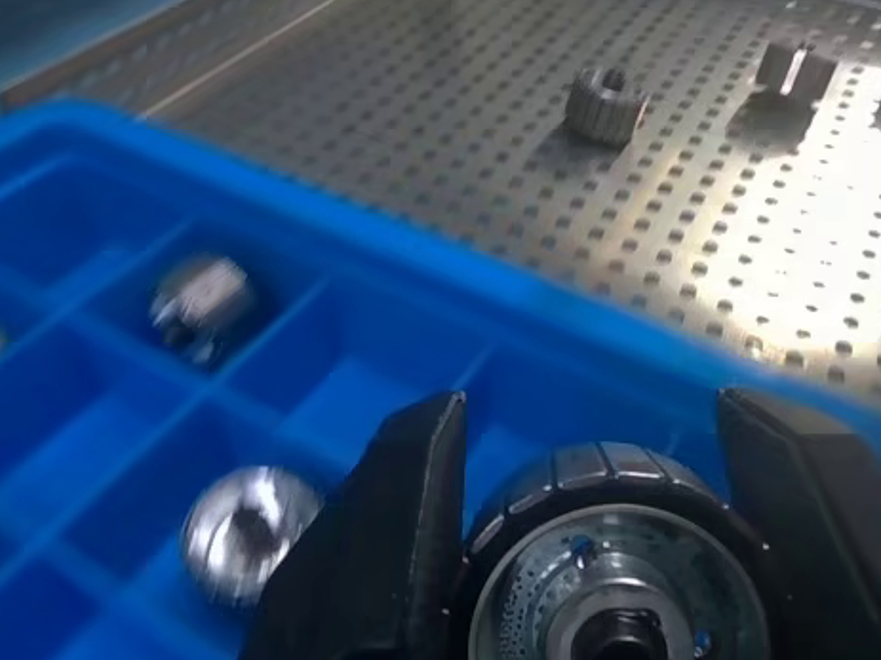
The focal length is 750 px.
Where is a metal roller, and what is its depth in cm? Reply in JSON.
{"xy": [609, 619], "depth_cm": 7.7}
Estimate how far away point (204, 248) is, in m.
0.248
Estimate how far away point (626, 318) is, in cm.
19.0
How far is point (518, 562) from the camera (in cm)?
8.2
